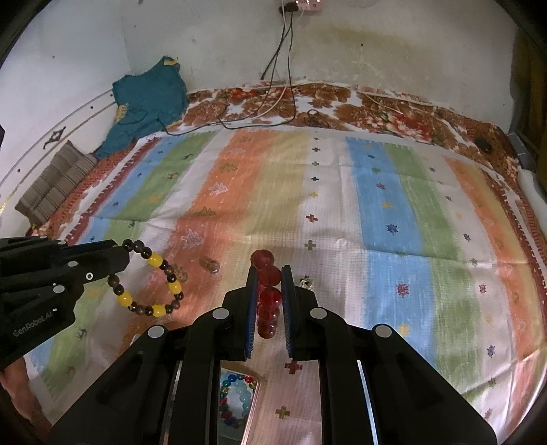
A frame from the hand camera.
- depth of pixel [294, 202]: 0.371m
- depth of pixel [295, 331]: 0.072m
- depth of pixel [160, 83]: 0.746m
